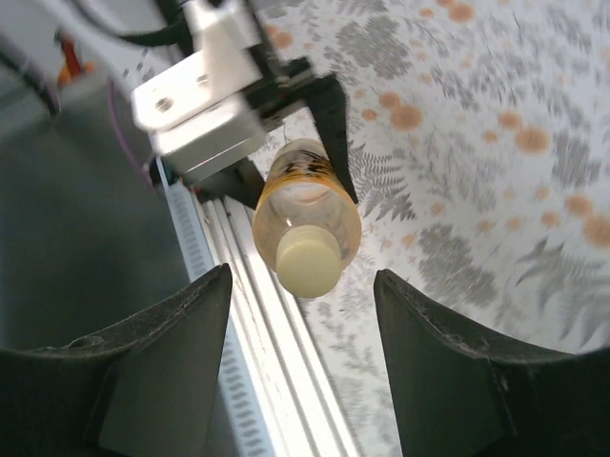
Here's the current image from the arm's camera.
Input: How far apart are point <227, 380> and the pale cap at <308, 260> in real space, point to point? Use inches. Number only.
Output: 14.7
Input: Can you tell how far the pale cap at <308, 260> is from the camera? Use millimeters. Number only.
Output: 166
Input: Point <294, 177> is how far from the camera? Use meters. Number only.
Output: 0.211
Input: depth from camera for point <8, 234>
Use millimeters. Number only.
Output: 646
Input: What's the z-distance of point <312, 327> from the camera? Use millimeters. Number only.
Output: 479
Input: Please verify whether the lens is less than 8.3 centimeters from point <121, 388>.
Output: Yes
